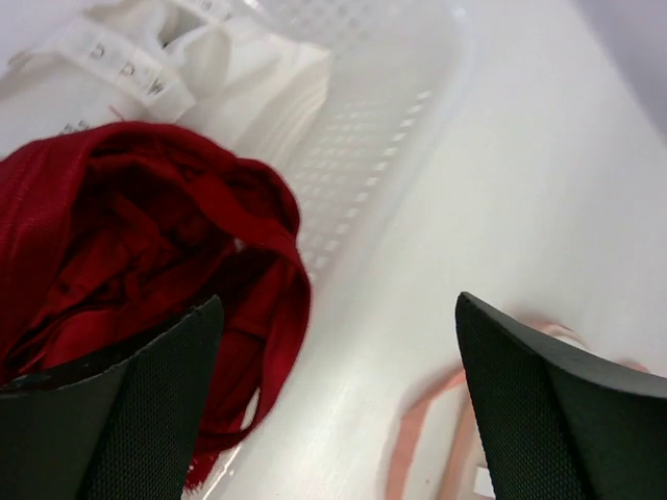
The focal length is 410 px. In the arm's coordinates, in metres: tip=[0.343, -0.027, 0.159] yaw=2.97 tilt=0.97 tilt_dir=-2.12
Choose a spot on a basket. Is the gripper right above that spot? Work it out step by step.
Basket: at (386, 134)
Going straight down, the gripper lands at: (280, 289)
Offset right in the picture ≈ 0.125 m
Offset up in the picture ≈ 0.114 m
Picture right, in the arm's axes = (cos(yaw), sin(yaw)) = (cos(2.97), sin(2.97)) = (-0.985, 0.171)
Picture up, in the arm's axes = (-sin(yaw), cos(yaw)) = (-0.171, -0.985)
Move = offset right * picture right + offset up * picture up = 0.125 * (-0.985, 0.171) + 0.114 * (-0.171, -0.985) = (-0.143, -0.091) m
New position = tip + move = (0.343, -0.027) + (-0.143, -0.091) = (0.200, -0.118) m
Distance to move = sqrt((-0.143)^2 + (-0.091)^2) = 0.169 m
Lined up (within 0.02 m)? 0.169 >= 0.02, so no
